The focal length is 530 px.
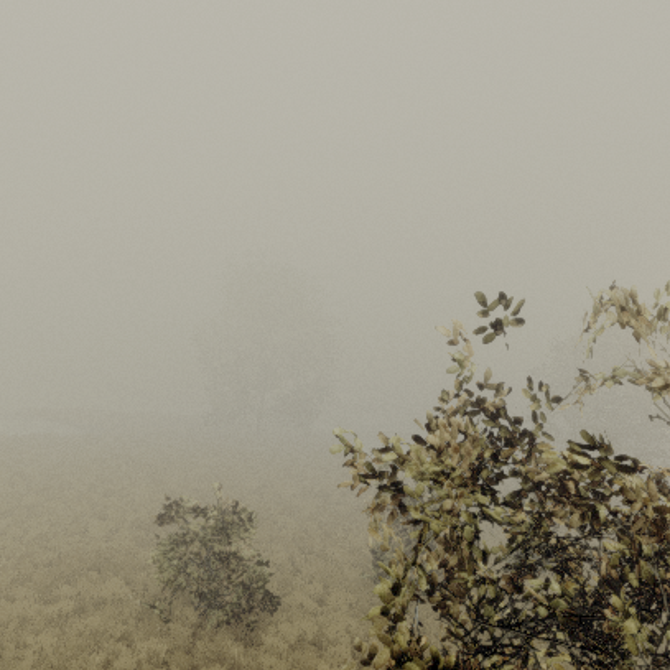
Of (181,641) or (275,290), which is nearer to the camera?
(181,641)

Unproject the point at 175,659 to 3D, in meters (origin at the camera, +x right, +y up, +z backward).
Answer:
(-3.16, -6.40, -10.49)

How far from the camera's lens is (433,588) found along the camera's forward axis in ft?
14.3

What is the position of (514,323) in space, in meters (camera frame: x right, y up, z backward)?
(1.43, 0.09, -4.24)

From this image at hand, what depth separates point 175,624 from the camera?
464 inches

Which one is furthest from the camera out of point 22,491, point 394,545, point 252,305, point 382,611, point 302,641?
point 252,305

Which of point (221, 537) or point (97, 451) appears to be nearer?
point (221, 537)

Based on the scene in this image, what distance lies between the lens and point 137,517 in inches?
759

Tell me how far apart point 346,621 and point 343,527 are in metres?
8.29

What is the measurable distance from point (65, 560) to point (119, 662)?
17.5ft

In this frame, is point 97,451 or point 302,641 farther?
point 97,451

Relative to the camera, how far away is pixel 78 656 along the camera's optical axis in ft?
35.4

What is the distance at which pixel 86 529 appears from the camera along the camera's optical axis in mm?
19067

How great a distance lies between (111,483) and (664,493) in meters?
25.1

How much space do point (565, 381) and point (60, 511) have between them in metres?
34.4

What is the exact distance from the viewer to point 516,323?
424cm

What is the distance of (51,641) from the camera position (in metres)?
10.4

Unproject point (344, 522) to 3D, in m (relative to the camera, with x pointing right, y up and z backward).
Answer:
(0.40, -8.17, -23.08)

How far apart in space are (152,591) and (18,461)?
1735 centimetres

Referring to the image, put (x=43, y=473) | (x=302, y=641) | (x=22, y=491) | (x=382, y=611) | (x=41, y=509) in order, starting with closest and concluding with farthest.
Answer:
(x=382, y=611)
(x=302, y=641)
(x=41, y=509)
(x=22, y=491)
(x=43, y=473)
